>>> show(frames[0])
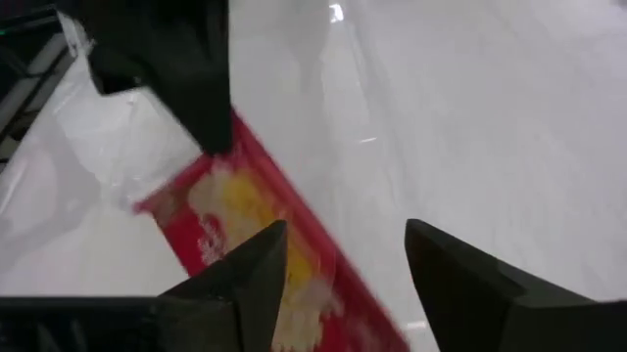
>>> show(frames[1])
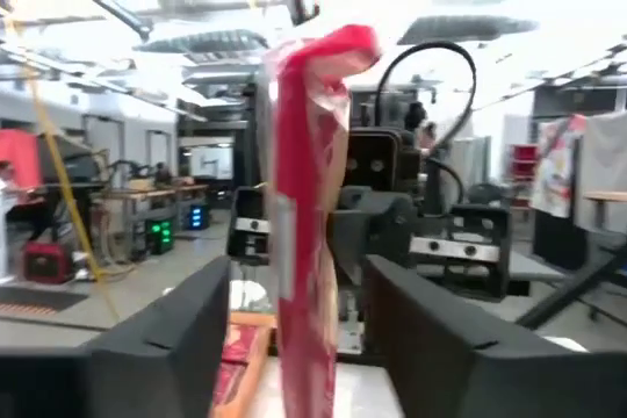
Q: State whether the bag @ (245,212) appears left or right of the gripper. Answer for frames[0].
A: left
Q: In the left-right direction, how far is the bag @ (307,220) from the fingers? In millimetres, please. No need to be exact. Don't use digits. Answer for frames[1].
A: two millimetres to the right
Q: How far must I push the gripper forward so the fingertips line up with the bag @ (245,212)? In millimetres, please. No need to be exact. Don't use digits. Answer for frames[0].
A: forty-eight millimetres
